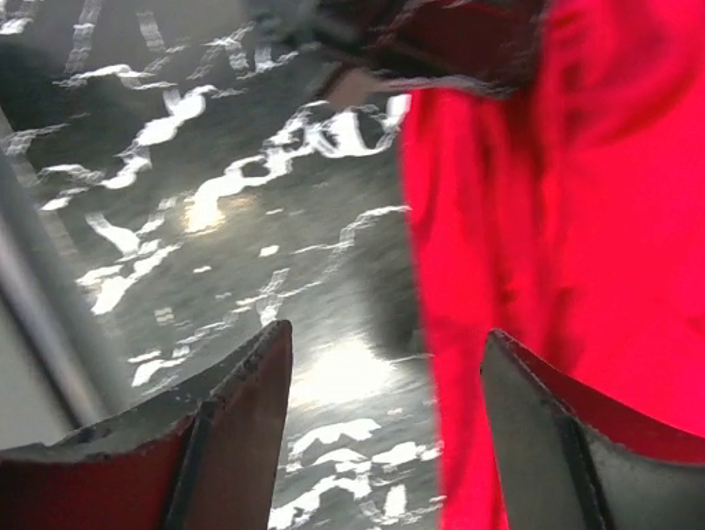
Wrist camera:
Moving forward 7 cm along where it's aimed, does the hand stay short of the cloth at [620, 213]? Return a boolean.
false
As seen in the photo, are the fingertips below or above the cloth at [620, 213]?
below
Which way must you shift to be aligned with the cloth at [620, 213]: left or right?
right
